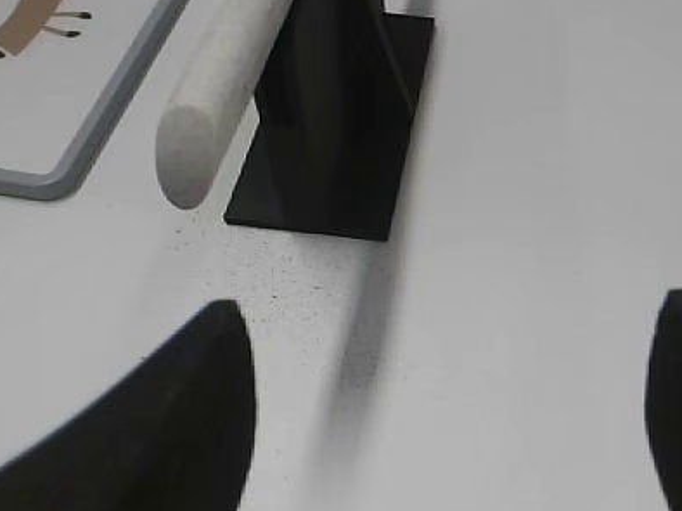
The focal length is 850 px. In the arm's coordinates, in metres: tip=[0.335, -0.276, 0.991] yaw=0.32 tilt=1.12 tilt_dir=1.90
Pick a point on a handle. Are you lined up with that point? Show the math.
Handle: at (203, 116)
Spot straight below the gripper: below the image
Gap right in the image ≈ -0.072 m
Gap up in the image ≈ 0.116 m
Image right, in the arm's axes = (cos(yaw), sin(yaw)) = (cos(0.32), sin(0.32)) = (0.949, 0.315)
Image up, in the arm's axes = (-sin(yaw), cos(yaw)) = (-0.315, 0.949)
Move = gap right · image right + gap up · image up = -0.072 · (0.949, 0.315) + 0.116 · (-0.315, 0.949) = (-0.105, 0.087) m
Goal = tip + move = (0.335, -0.276) + (-0.105, 0.087) = (0.230, -0.189) m
Length of the move = √((-0.105)² + 0.087²) = 0.136 m
Lined up (within 0.02 m)? 0.136 ≥ 0.02, so no
